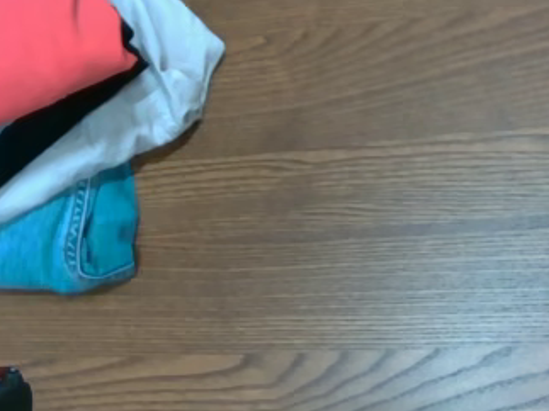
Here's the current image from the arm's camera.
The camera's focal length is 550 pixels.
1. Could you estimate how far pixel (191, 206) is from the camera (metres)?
0.452 metres
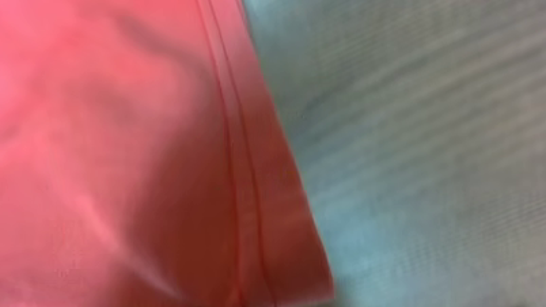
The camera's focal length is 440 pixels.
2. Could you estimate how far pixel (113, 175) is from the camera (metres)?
0.258 metres
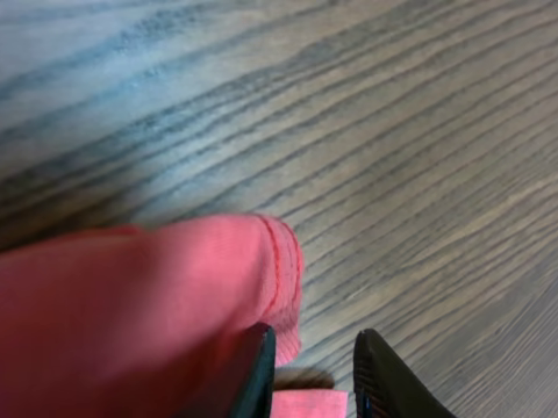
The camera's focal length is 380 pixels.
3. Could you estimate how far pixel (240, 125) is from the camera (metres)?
0.130 metres
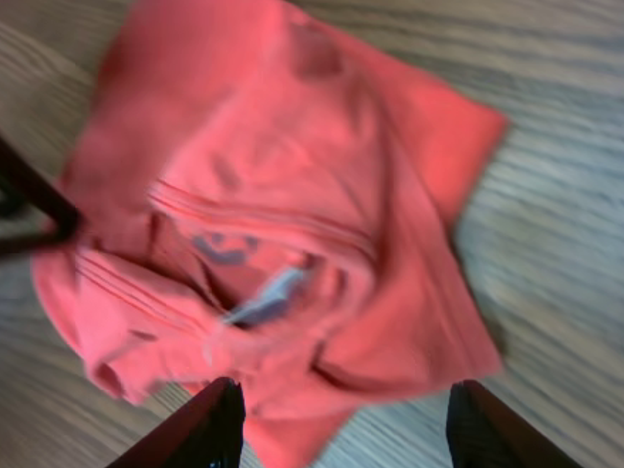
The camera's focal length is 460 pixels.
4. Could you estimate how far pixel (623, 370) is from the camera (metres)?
0.183 metres
